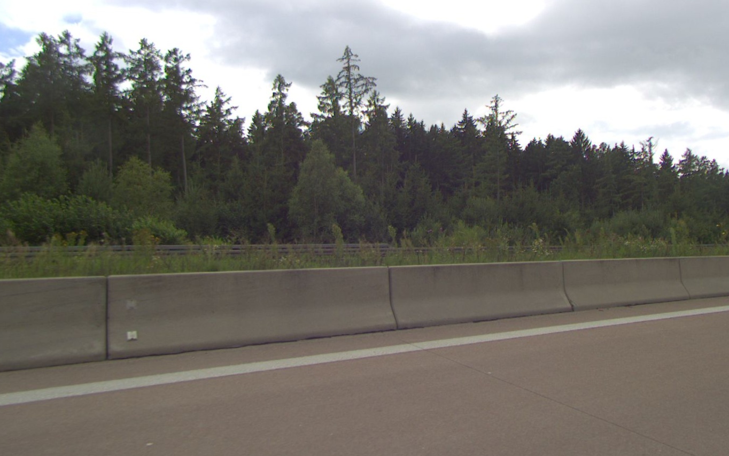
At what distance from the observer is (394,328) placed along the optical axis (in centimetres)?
704

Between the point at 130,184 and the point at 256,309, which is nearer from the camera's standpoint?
the point at 256,309

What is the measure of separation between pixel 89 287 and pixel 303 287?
2.38 m

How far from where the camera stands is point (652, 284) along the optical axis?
33.5 feet

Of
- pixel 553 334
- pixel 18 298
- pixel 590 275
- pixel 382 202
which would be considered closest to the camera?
pixel 18 298

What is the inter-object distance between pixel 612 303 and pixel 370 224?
3545cm

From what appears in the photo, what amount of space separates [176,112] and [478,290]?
72.6 meters

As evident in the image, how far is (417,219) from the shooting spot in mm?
51894

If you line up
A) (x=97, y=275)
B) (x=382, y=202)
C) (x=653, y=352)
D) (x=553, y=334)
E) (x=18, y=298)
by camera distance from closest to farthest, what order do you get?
(x=18, y=298), (x=97, y=275), (x=653, y=352), (x=553, y=334), (x=382, y=202)

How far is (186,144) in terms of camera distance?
74.7 meters

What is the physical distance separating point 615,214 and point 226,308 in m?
70.7

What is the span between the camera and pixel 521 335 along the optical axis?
6.75 meters

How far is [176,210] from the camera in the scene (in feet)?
145

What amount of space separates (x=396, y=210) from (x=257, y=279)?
143 feet

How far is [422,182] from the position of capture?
5440cm

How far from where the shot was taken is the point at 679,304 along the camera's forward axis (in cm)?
941

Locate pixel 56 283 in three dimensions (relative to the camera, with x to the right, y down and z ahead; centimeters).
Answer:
(-309, 53, 536)

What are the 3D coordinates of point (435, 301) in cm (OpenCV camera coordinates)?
(102, 102, 761)

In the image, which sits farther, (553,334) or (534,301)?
(534,301)

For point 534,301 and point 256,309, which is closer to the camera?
point 256,309

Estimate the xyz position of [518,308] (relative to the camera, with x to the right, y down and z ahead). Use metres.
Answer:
(2.43, 1.21, 8.27)

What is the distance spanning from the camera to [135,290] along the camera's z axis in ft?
18.8

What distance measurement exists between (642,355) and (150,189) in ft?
124
